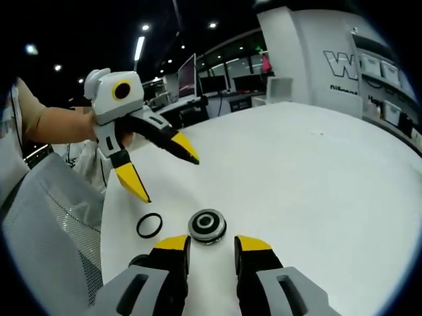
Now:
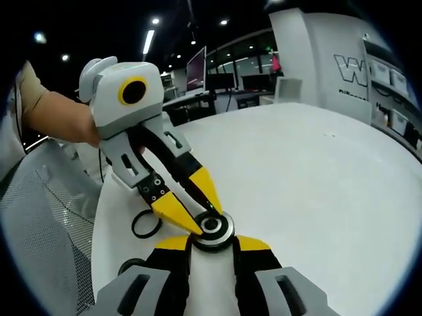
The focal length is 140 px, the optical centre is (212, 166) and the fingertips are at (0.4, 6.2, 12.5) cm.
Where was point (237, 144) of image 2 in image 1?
[230, 148]
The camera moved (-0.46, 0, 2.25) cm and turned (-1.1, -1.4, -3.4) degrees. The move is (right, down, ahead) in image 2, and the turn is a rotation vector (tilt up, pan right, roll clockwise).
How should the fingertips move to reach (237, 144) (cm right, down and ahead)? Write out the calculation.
In image 1: (230, 148)
Lens distortion: small
Without the rotation = (230, 148) rotated by (1.1, 1.4, 3.4) degrees = (235, 146)
Shift in x = 235 - 237 = -2 px, too small to triangulate
Estimated depth ≈ 30.6 cm
Right of the camera ≈ 5.6 cm
Down from the camera ≈ -5.0 cm
From the fingertips = (right, down, depth) - fingertips = (5.6, -5.0, 30.6) - (0.4, 6.2, 12.5) = (5.2, -11.2, 18.1) cm
Between the fingers? no
